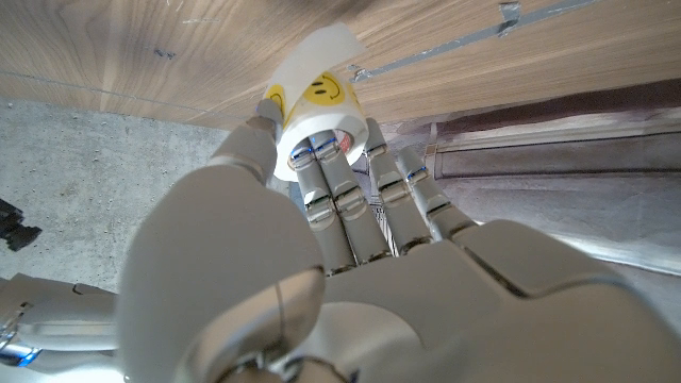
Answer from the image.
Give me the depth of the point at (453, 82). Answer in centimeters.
Around 34.2 cm.
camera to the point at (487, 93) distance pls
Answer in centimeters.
Around 37.9 cm.
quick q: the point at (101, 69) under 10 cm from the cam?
No.
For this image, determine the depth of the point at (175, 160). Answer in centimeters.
Around 71.2 cm.
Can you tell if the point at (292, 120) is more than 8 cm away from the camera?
Yes.
